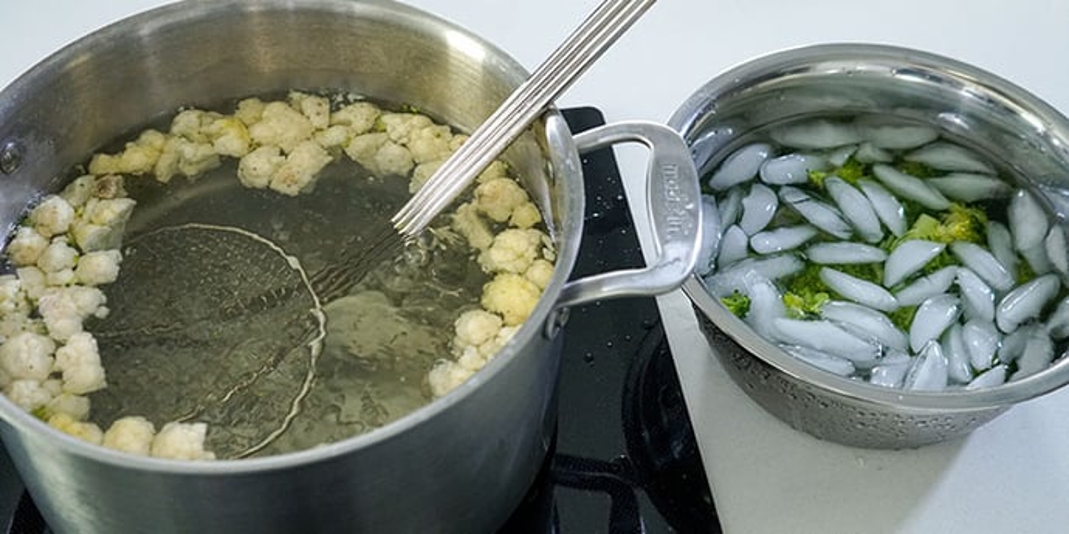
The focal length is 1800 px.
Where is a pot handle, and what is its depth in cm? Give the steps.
Location: (659, 211)
Endpoints: (635, 294), (665, 126)
Size in pixels = √((665 − 635)² + (294 − 126)²) = 171 px
True size ≈ 7.5 cm
Distance = focal length × true size ÷ size in pixels = 1800 × 7.5 ÷ 171 = 78.9 cm
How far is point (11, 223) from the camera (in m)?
0.887
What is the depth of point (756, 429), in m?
0.908
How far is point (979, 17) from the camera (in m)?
1.140
